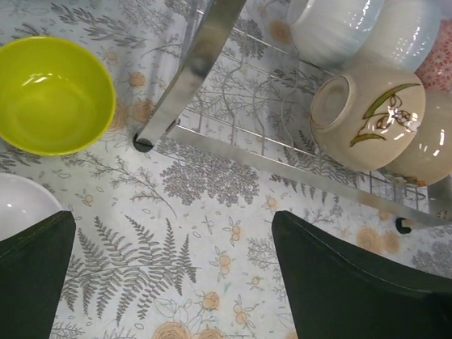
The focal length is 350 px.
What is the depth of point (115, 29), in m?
0.399
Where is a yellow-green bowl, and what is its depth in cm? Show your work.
Location: (44, 89)
Edges: (46, 36), (46, 154)
Size in the image = 154 - 36 = 118 px
Real size ≈ 10.7 cm
Depth = focal length × real size / size in the image = 350 × 10.7 / 118 = 31.7 cm
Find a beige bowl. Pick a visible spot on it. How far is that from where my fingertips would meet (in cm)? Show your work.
Where the fingertips would meet: at (175, 214), depth ≈ 14.9 cm
Beige bowl: at (370, 101), depth ≈ 32.6 cm
Forward = object depth - fingertip depth = 32.6 - 14.9 = 17.7 cm
Right of the fingertips ≈ 18.2 cm
Down from the fingertips ≈ -8.4 cm
Distance = √(forward² + right² + down²) = √(17.7² + 18.2² + (-8.4)²) = 26.7 cm
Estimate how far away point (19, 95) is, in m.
0.326
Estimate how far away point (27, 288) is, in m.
0.102
